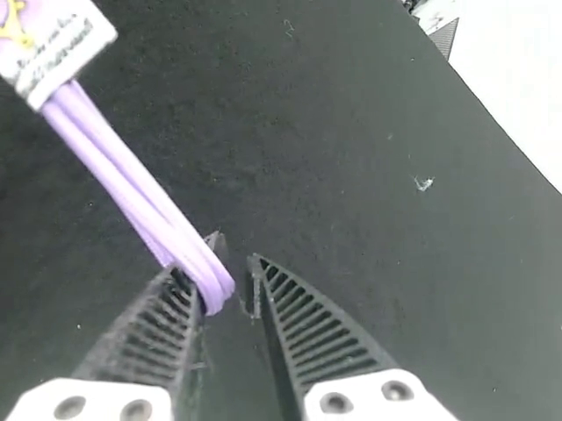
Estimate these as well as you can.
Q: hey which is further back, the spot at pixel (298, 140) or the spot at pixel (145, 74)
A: It's the spot at pixel (298, 140).
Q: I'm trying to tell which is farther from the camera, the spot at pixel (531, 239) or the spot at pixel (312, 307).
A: The spot at pixel (531, 239), by depth.
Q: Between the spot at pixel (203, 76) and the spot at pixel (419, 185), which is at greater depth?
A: The farther one is the spot at pixel (419, 185).
